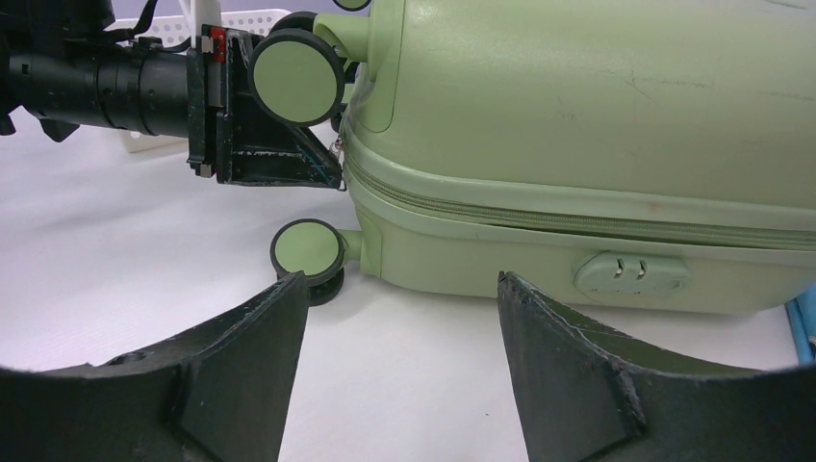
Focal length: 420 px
[request] Suppose a robot must pull the sage-green suitcase at pixel (579, 135), not push it, so it ends up further off-centre in the image. Which side of the sage-green suitcase at pixel (579, 135) should the gripper hold, left or right?
[reply] right
[request] If arms enter from the left and right edges of the photo and the nearer arm always does the grasp, should the left arm take the sage-green suitcase at pixel (579, 135)?
[reply] no
[request] Which side of the frame, right or left, is free of the zip at pixel (678, 233)?
[reply] left
